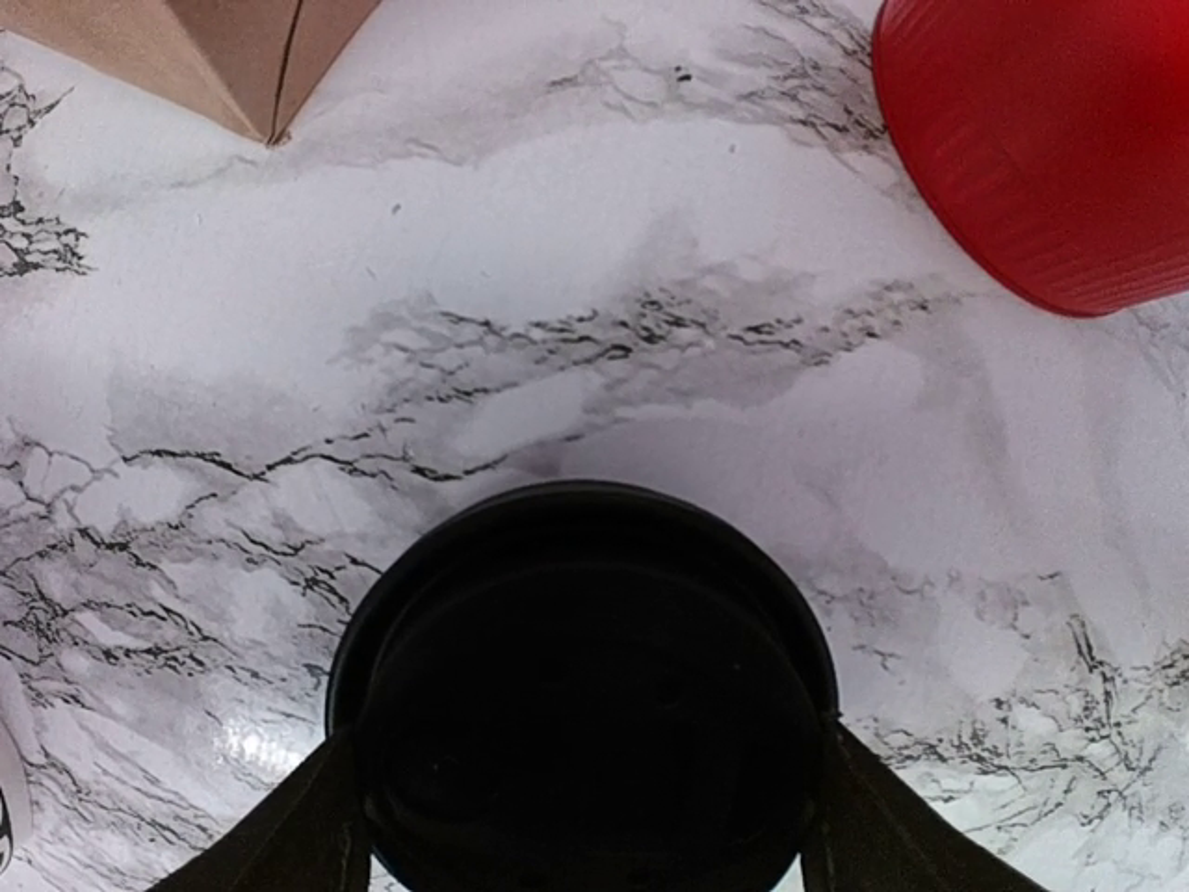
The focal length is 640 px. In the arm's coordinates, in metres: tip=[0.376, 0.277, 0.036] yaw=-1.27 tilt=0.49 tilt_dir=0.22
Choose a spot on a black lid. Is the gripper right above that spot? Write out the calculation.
Black lid: pixel (584, 682)
Going straight down, the gripper lands at: (585, 765)
Offset right in the image ≈ -0.001 m
Offset up in the image ≈ 0.017 m
Image right, in the arm's axes = (cos(yaw), sin(yaw)) = (cos(-1.27), sin(-1.27)) = (0.296, -0.955)
Image up, in the arm's axes = (-sin(yaw), cos(yaw)) = (0.955, 0.296)
Move = offset right · image right + offset up · image up = -0.001 · (0.296, -0.955) + 0.017 · (0.955, 0.296) = (0.016, 0.006) m
New position = tip + move = (0.376, 0.277) + (0.016, 0.006) = (0.392, 0.283) m
Length of the move = √(0.016² + 0.006²) = 0.017 m
Lined up (within 0.02 m)? 0.017 < 0.02, so yes
